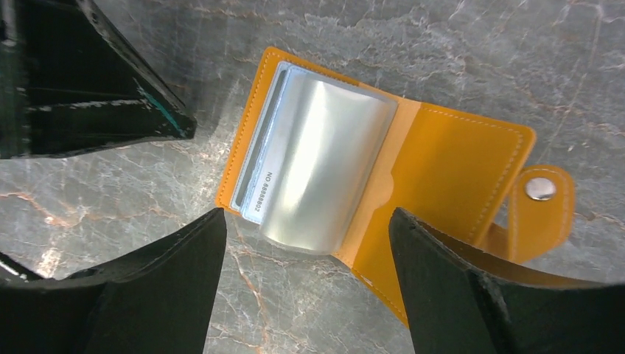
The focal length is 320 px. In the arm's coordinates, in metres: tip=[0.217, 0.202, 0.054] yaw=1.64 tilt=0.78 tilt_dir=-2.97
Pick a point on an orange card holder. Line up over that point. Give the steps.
Orange card holder: at (446, 172)
Where the gripper would land: (312, 203)
Gap right in the picture ≈ 0.064 m
Gap up in the picture ≈ 0.019 m
Picture right, in the arm's axes = (cos(yaw), sin(yaw)) = (cos(1.64), sin(1.64)) = (-0.069, 0.998)
Picture up, in the arm's axes = (-sin(yaw), cos(yaw)) = (-0.998, -0.069)
Move = gap right × picture right + gap up × picture up = 0.064 × (-0.069, 0.998) + 0.019 × (-0.998, -0.069) = (-0.023, 0.063) m
Target = tip + move = (0.217, 0.202) + (-0.023, 0.063) = (0.194, 0.265) m
Length of the move = √((-0.023)² + 0.063²) = 0.067 m
Lined up already (within 0.02 m)? 0.067 ≥ 0.02, so no
